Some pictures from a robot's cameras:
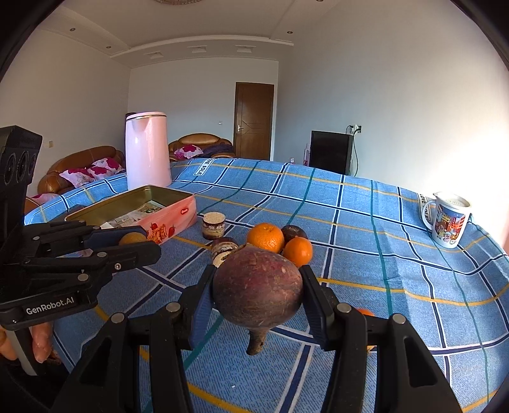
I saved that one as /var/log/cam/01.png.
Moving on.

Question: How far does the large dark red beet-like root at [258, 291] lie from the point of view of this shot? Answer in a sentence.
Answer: The depth of the large dark red beet-like root at [258, 291] is 0.086 m.

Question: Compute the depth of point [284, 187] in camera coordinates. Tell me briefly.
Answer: The distance between the lens and point [284, 187] is 0.454 m.

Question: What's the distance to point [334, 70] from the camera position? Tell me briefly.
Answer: The depth of point [334, 70] is 1.628 m.

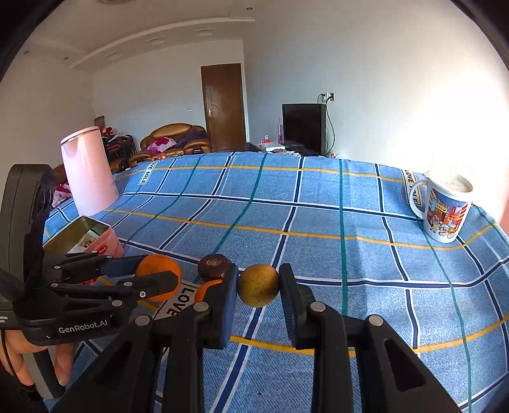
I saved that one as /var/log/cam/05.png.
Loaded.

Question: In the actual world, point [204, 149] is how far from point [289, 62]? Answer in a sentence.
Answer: The vector from point [204, 149] to point [289, 62] has a length of 2.024 m.

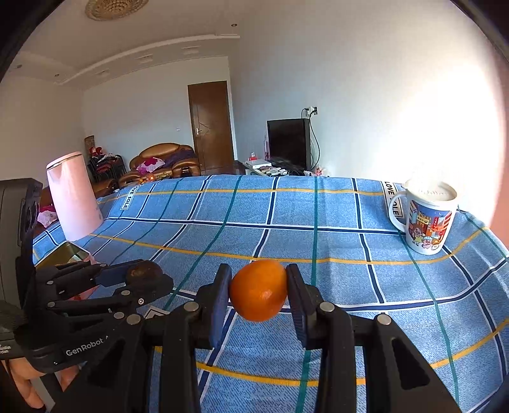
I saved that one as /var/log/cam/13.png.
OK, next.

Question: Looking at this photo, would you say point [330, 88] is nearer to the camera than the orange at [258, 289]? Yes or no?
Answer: No.

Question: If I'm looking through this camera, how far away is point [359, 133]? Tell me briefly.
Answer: Looking through the camera, point [359, 133] is about 1.086 m away.

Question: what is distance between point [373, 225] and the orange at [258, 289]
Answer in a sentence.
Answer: The Euclidean distance from point [373, 225] to the orange at [258, 289] measures 0.275 m.

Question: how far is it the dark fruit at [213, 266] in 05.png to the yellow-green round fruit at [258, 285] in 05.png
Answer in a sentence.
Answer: A straight line from the dark fruit at [213, 266] in 05.png to the yellow-green round fruit at [258, 285] in 05.png would be 0.096 m long.

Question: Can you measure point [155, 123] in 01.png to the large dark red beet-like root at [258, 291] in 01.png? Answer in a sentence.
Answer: The straight-line distance between point [155, 123] in 01.png and the large dark red beet-like root at [258, 291] in 01.png is 0.505 m.

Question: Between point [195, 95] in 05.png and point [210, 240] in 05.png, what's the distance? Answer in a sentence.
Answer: The estimated distance from point [210, 240] in 05.png to point [195, 95] in 05.png is 4.342 m.

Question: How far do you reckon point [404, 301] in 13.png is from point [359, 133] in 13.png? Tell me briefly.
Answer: Point [404, 301] in 13.png and point [359, 133] in 13.png are 1.253 m apart.

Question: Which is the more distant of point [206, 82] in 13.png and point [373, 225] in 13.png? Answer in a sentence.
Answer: Checking point [206, 82] in 13.png against point [373, 225] in 13.png, the farther from the camera turns out to be point [206, 82] in 13.png.

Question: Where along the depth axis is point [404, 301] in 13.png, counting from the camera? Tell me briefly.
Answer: Measured from the camera, point [404, 301] in 13.png is 0.156 m away.

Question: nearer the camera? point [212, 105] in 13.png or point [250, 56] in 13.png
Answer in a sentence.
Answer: Looking at point [212, 105] in 13.png and point [250, 56] in 13.png, what sits nearer the lens is point [250, 56] in 13.png.

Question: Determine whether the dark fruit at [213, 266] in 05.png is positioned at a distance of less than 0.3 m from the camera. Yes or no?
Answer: Yes.

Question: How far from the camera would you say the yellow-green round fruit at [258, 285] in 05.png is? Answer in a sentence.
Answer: In camera coordinates, the yellow-green round fruit at [258, 285] in 05.png has a depth of 0.106 m.

